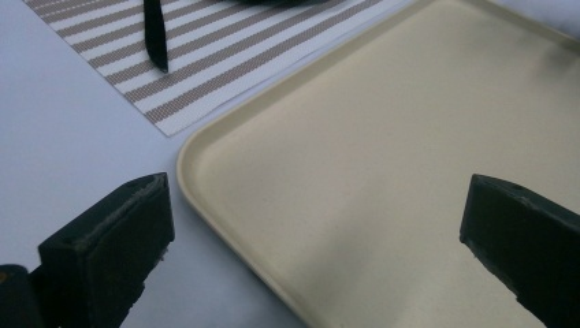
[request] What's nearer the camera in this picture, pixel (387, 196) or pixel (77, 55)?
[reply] pixel (387, 196)
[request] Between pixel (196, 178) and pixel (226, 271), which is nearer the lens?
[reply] pixel (226, 271)
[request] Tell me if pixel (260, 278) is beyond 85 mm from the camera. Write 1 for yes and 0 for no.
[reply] 1
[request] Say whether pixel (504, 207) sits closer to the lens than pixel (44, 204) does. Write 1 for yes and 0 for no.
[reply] 1
